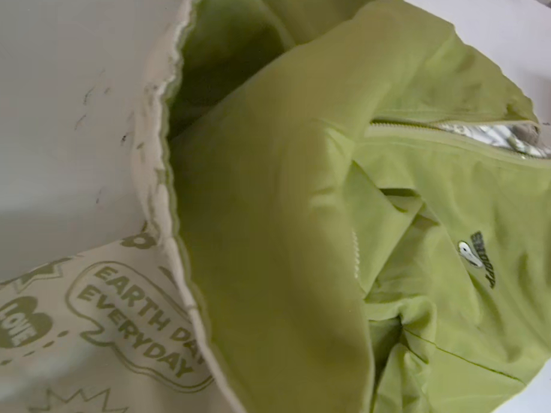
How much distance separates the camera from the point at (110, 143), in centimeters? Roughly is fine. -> 29 centimeters
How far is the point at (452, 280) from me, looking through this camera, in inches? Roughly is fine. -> 12 inches
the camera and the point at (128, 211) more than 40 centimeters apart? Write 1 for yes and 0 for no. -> 0
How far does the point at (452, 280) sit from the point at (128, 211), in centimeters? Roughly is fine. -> 25 centimeters
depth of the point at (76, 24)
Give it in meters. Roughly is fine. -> 0.30 meters
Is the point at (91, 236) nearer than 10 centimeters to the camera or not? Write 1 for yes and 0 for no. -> 0
